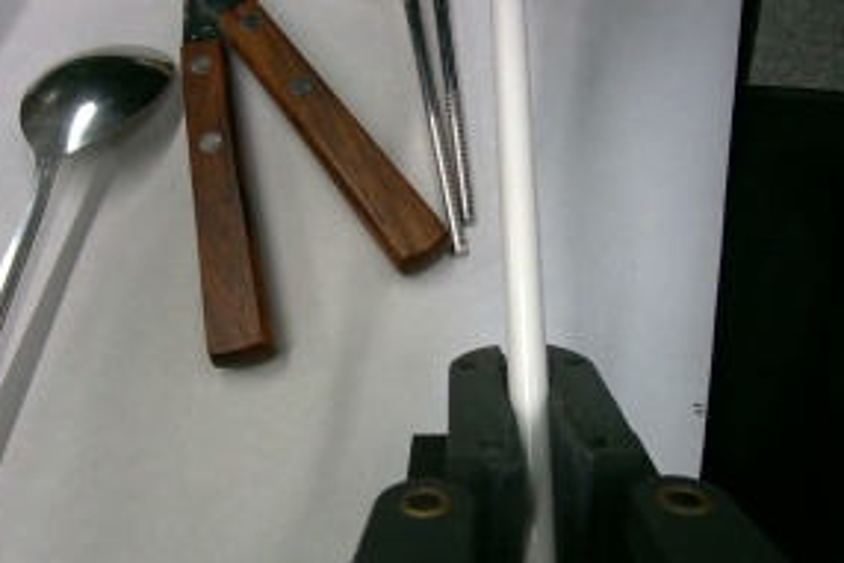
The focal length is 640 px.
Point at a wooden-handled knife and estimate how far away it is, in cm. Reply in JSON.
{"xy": [399, 219], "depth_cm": 15.9}
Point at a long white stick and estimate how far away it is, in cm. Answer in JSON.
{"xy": [517, 181], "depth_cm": 10.3}
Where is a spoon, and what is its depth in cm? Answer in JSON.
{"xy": [101, 89], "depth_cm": 17.7}
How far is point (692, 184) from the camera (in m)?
0.173
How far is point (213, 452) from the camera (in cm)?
15.5
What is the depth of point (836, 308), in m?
0.234
